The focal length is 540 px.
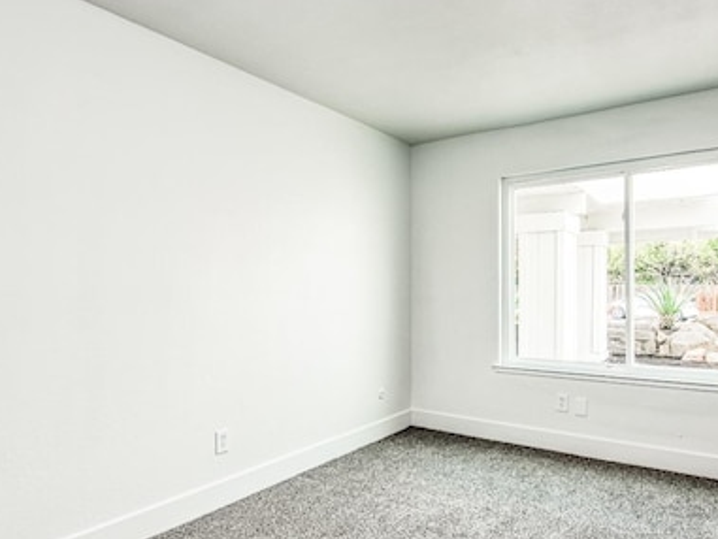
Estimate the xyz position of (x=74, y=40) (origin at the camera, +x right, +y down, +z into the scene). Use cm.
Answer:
(-121, -98, 238)

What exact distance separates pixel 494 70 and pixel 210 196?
1.71 m

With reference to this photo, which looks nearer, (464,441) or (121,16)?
(121,16)

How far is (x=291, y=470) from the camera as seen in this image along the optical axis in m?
3.32

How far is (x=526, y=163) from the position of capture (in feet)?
13.0

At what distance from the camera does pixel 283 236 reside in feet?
11.0

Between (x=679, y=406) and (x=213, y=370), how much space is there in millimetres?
2825

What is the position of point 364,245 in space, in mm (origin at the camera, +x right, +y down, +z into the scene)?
(50, -173, 4032)

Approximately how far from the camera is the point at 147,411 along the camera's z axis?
8.54ft

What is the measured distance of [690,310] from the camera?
11.2 ft

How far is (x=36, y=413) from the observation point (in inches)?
87.1

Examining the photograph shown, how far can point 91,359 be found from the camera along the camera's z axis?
2.39 m

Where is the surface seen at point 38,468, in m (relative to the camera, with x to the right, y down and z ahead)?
(-1.28, 0.80, 2.20)

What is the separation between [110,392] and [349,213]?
2.01m

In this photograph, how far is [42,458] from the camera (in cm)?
222

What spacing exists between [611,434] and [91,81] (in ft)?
11.8

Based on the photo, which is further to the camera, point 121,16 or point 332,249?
point 332,249

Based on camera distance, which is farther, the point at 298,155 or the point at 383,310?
the point at 383,310

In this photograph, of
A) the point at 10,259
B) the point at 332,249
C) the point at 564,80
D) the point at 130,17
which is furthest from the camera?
the point at 332,249

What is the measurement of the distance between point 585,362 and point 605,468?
75cm

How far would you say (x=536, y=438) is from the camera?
381 cm

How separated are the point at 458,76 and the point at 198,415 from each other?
2.35 m

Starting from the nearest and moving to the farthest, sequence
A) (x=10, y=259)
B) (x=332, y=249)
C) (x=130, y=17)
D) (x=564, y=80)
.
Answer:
(x=10, y=259) < (x=130, y=17) < (x=564, y=80) < (x=332, y=249)
